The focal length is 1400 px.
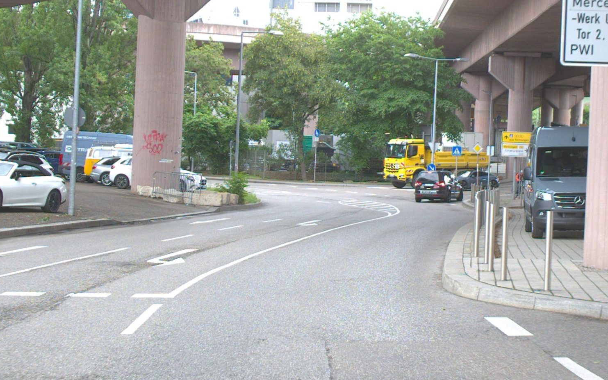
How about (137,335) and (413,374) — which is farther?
(137,335)

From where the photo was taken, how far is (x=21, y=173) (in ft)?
126

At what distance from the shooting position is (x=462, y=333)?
13.5m

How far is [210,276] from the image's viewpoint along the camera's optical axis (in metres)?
20.5

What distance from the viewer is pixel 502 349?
483 inches

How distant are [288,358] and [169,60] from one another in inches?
1833

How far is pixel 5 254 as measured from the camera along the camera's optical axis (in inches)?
985

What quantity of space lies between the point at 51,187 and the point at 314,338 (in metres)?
27.4

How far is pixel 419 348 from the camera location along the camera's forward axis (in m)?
12.4

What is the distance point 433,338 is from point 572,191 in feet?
59.9

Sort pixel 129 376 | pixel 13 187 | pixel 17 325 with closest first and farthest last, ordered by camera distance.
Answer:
pixel 129 376 < pixel 17 325 < pixel 13 187

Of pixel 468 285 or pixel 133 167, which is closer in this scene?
pixel 468 285

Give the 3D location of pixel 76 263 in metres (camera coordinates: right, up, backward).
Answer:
(-3.73, -1.20, -23.06)

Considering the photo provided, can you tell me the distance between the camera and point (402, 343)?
500 inches

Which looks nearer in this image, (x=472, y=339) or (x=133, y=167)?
(x=472, y=339)

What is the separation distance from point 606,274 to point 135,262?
26.3 feet

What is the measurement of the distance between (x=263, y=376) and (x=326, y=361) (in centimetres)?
124

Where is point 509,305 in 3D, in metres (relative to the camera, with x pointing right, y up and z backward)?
(2.32, -1.30, -15.87)

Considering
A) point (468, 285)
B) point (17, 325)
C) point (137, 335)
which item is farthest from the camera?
point (468, 285)

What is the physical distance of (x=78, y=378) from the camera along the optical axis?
10339 mm

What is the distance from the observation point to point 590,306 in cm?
1473

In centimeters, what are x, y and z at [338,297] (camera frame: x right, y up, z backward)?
(42, -132, -1729)

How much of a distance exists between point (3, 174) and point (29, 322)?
80.9 feet
